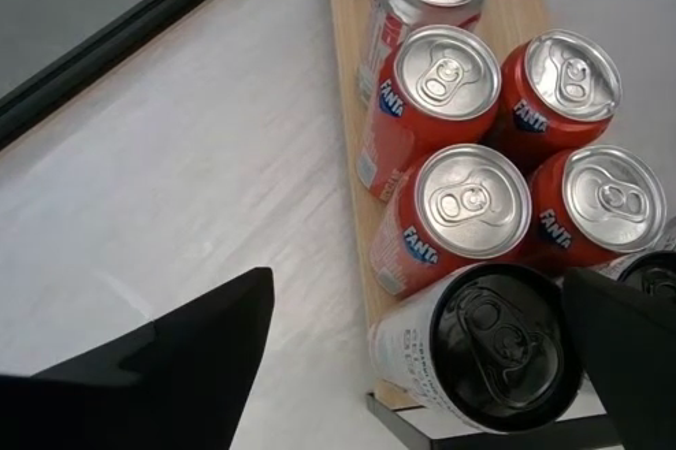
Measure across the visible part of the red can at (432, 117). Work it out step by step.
Real size ≈ 5.8 cm
Endpoints: (373, 100), (484, 132)
Size in the image = √((484 − 373)² + (132 − 100)²) = 116 px
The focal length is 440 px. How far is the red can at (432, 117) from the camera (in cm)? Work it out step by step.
Depth = focal length × real size / size in the image = 440 × 5.8 / 116 = 22.0 cm
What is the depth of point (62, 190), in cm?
33.0
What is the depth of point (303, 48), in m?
0.398
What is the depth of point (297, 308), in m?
0.329
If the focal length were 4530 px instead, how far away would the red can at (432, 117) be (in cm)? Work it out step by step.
Depth = focal length × real size / size in the image = 4530 × 5.8 / 116 = 226.5 cm
